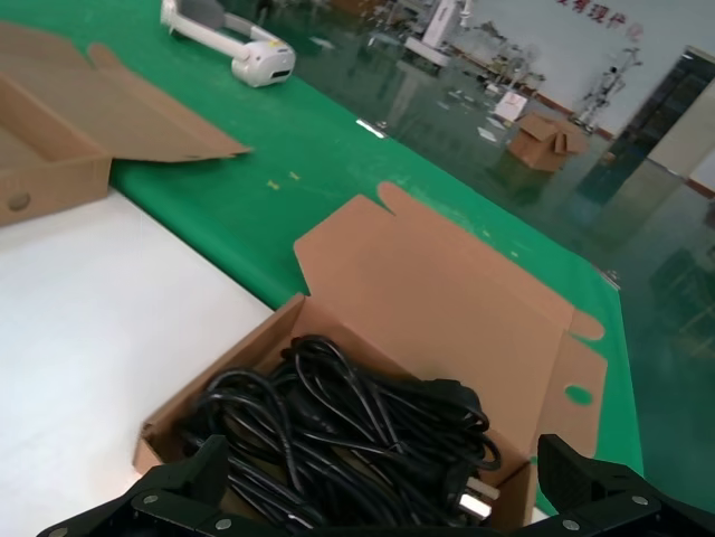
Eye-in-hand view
- please estimate depth for the plug near x=475, y=499
Answer in a sentence. Write null for anything that's not in the picture.
- Looking through the camera, the plug near x=475, y=499 is about 0.28 m away.
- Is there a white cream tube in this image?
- no
- Taking 8 m as the threshold, is the spot at x=523, y=47 beyond it from the camera?
- no
